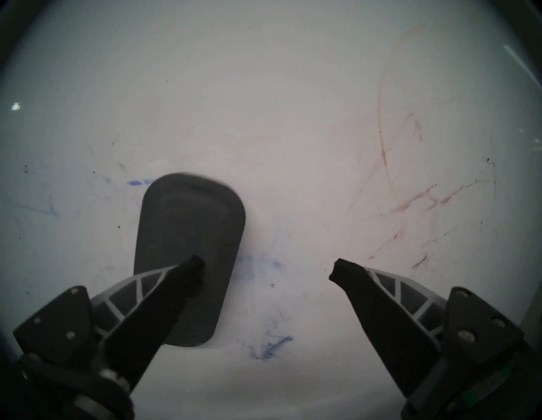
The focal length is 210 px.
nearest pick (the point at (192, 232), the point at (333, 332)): The point at (192, 232).
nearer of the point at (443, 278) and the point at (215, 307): The point at (215, 307).
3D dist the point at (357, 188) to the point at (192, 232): 115 millimetres.
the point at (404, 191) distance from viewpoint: 153 millimetres.
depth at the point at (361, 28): 115 millimetres.
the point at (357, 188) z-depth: 146 millimetres.
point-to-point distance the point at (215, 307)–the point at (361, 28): 211 millimetres.
